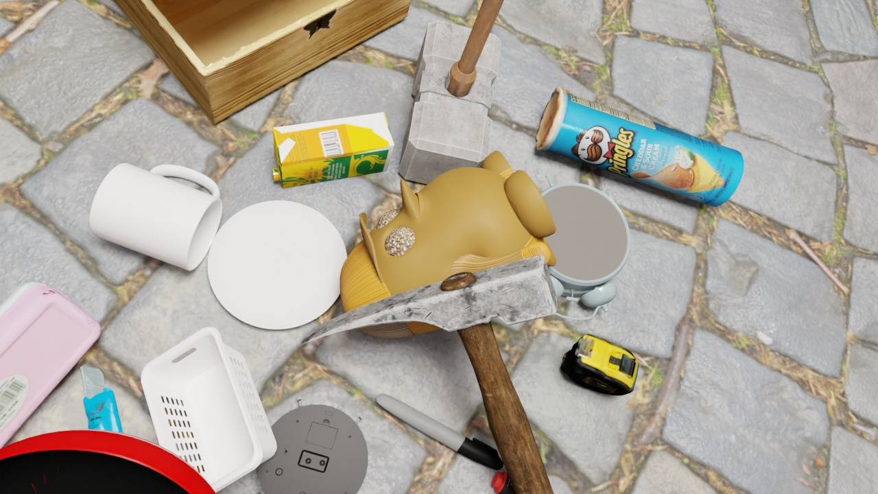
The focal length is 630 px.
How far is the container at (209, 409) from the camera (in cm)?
53.5
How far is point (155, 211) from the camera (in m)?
0.566
